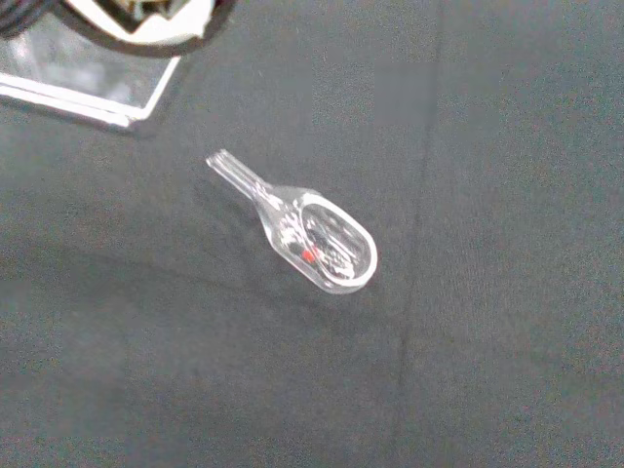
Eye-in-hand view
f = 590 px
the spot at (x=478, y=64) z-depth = 41 centimetres
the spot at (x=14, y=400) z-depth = 24 centimetres
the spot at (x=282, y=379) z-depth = 26 centimetres
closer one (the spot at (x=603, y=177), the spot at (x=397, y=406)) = the spot at (x=397, y=406)
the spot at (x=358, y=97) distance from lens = 37 centimetres
